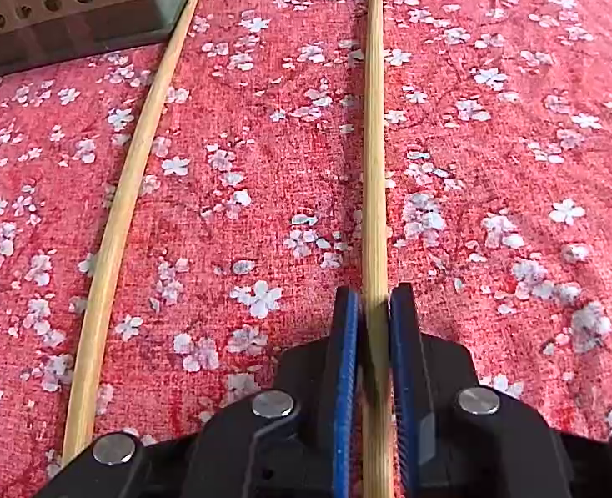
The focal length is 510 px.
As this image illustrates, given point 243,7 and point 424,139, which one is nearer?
point 424,139

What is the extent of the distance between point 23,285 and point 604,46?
24.0 cm

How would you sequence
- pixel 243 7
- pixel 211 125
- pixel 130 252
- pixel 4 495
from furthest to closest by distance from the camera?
pixel 243 7, pixel 211 125, pixel 130 252, pixel 4 495

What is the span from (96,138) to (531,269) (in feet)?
0.524

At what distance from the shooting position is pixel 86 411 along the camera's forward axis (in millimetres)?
123

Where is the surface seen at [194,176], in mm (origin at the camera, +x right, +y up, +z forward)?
(-37, 23, 166)

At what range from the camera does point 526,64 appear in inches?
6.91

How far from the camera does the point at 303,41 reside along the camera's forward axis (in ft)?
0.655

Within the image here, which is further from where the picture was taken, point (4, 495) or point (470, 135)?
point (470, 135)

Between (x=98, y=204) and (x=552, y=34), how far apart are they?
19.0cm

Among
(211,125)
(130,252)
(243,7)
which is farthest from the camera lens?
(243,7)

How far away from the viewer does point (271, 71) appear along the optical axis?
192 millimetres

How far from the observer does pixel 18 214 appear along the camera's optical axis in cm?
17.0

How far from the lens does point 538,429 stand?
7.1 centimetres

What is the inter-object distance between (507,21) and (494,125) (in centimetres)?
6.8

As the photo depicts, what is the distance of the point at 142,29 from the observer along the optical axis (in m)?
0.213

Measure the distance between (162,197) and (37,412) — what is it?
7.9 centimetres

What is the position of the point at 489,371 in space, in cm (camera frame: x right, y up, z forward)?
(4.4, -3.1, 11.8)

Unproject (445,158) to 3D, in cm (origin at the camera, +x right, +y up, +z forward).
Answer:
(4.4, 2.8, 15.6)

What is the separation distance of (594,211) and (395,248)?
62 millimetres

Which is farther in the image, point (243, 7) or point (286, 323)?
point (243, 7)

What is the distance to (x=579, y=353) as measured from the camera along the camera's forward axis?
11.5cm

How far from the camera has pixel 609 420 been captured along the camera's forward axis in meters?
0.105
